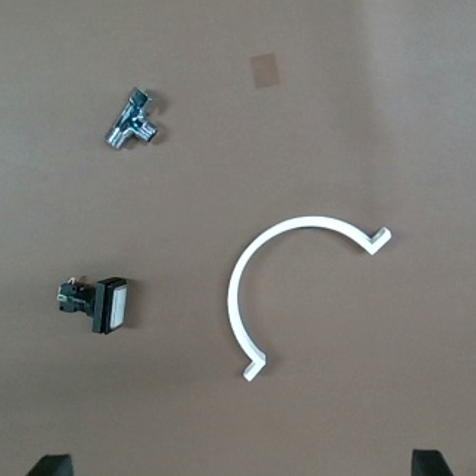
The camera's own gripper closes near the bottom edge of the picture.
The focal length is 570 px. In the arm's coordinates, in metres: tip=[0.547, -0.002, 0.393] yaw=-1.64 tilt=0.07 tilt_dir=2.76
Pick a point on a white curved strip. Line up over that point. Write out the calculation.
White curved strip: pixel (251, 254)
Going straight down, the gripper lands at: (280, 249)
Gap right in the image ≈ -0.028 m
Gap up in the image ≈ -0.004 m
Image right, in the arm's axes = (cos(yaw), sin(yaw)) = (cos(-1.64), sin(-1.64)) = (-0.069, -0.998)
Image up, in the arm's axes = (-sin(yaw), cos(yaw)) = (0.998, -0.069)
Move = gap right · image right + gap up · image up = -0.028 · (-0.069, -0.998) + (-0.004) · (0.998, -0.069) = (-0.002, 0.028) m
New position = tip + move = (0.547, -0.002) + (-0.002, 0.028) = (0.545, 0.026) m
Length of the move = √((-0.002)² + 0.028²) = 0.028 m
Lined up already (within 0.02 m)? 0.028 ≥ 0.02, so no
